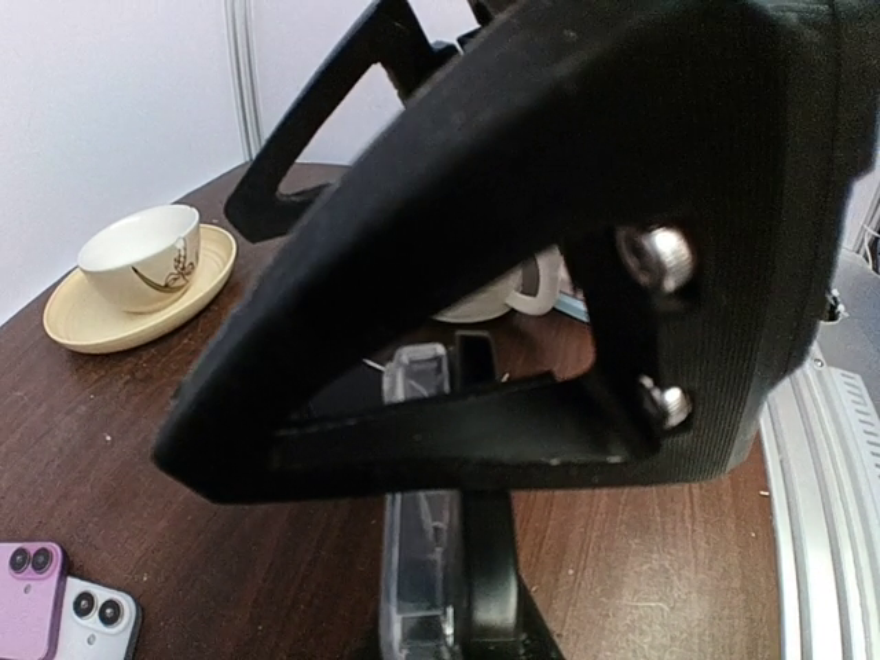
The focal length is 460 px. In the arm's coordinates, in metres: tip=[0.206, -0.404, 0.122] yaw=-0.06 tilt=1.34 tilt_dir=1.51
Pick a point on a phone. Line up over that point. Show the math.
Phone: pixel (99, 615)
Going straight down, the gripper lands at: (457, 584)
Offset right in the picture ≈ -0.169 m
Offset up in the picture ≈ -0.001 m
Picture right, in the arm's axes = (cos(yaw), sin(yaw)) = (cos(-0.06), sin(-0.06)) = (0.998, -0.060)
Picture up, in the arm's axes = (-sin(yaw), cos(yaw)) = (0.060, 0.998)
Move = offset right × picture right + offset up × picture up = -0.169 × (0.998, -0.060) + (-0.001) × (0.060, 0.998) = (-0.169, 0.009) m
Goal = tip + move = (0.206, -0.404) + (-0.169, 0.009) = (0.037, -0.395) m
Length of the move = √((-0.169)² + 0.009²) = 0.169 m
Already lined up (within 0.02 m)? 0.169 ≥ 0.02, so no
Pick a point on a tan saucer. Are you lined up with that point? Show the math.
Tan saucer: pixel (80, 319)
Going straight down, the gripper lands at: (457, 584)
Offset right in the picture ≈ -0.337 m
Offset up in the picture ≈ 0.229 m
Picture right, in the arm's axes = (cos(yaw), sin(yaw)) = (cos(-0.06), sin(-0.06)) = (0.998, -0.060)
Picture up, in the arm's axes = (-sin(yaw), cos(yaw)) = (0.060, 0.998)
Move = offset right × picture right + offset up × picture up = -0.337 × (0.998, -0.060) + 0.229 × (0.060, 0.998) = (-0.323, 0.249) m
Goal = tip + move = (0.206, -0.404) + (-0.323, 0.249) = (-0.117, -0.155) m
Length of the move = √((-0.323)² + 0.249²) = 0.408 m
Lined up (within 0.02 m)? 0.408 ≥ 0.02, so no
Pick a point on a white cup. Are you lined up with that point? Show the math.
White cup: pixel (139, 261)
Going straight down, the gripper lands at: (457, 584)
Offset right in the picture ≈ -0.236 m
Offset up in the picture ≈ 0.225 m
Picture right, in the arm's axes = (cos(yaw), sin(yaw)) = (cos(-0.06), sin(-0.06)) = (0.998, -0.060)
Picture up, in the arm's axes = (-sin(yaw), cos(yaw)) = (0.060, 0.998)
Move = offset right × picture right + offset up × picture up = -0.236 × (0.998, -0.060) + 0.225 × (0.060, 0.998) = (-0.222, 0.239) m
Goal = tip + move = (0.206, -0.404) + (-0.222, 0.239) = (-0.016, -0.165) m
Length of the move = √((-0.222)² + 0.239²) = 0.326 m
Lined up (within 0.02 m)? 0.326 ≥ 0.02, so no
